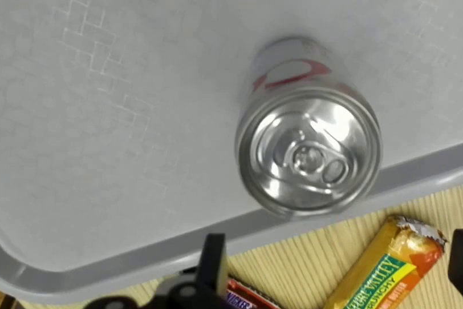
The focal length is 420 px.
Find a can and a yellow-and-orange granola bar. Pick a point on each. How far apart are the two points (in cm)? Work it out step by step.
Can: at (307, 155), depth: about 15.4 cm
Yellow-and-orange granola bar: at (379, 280), depth: about 29.0 cm
Offset across the image: about 9.7 cm
Depth offset = 29.0 - 15.4 = 13.6 cm
Distance = sqrt(offset across the image^2 + depth offset^2) = sqrt(9.7^2 + 13.6^2) = 16.7 cm
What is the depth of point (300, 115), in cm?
14.8
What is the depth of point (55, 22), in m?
0.23
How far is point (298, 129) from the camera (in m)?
0.15
